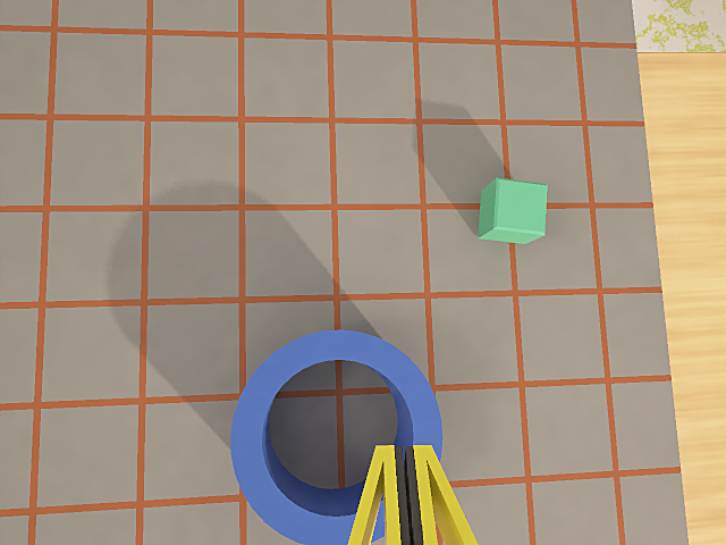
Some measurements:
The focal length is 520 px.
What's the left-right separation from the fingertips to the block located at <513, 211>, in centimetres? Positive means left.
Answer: -7.9
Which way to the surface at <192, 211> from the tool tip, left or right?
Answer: left
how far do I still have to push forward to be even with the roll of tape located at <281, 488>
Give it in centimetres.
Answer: 8.6
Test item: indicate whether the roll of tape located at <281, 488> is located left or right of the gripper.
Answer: left
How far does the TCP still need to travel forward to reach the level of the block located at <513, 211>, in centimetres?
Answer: 19.8
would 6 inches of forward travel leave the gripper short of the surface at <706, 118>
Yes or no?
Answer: yes
